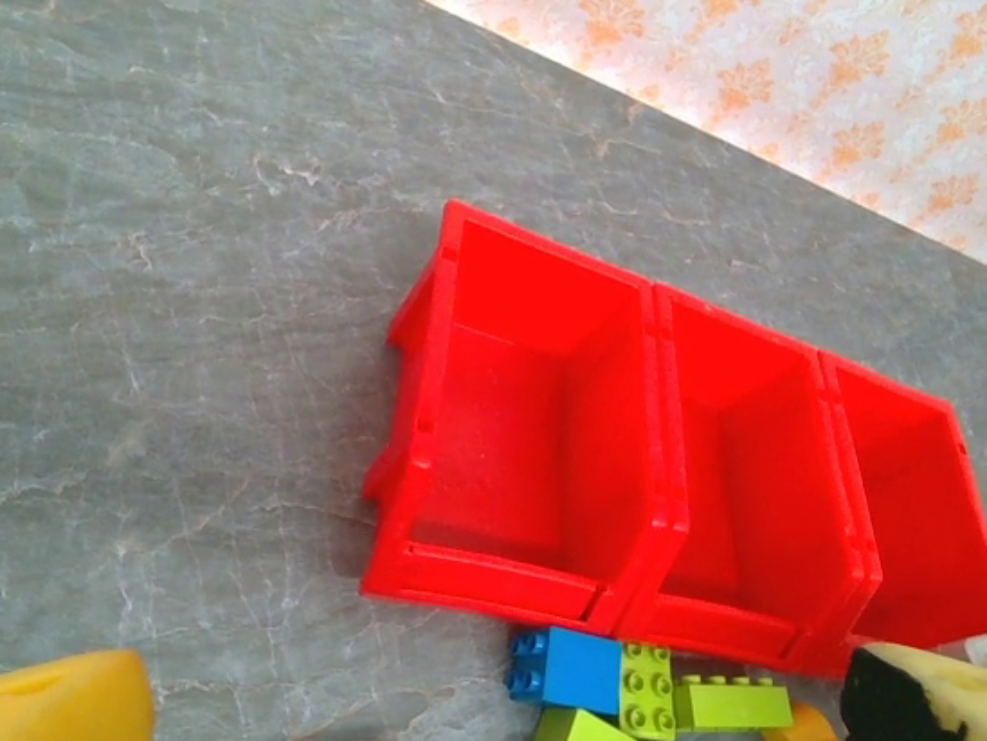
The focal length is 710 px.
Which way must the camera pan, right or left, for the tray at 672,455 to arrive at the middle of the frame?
right

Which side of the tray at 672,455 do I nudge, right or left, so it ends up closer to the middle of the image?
right

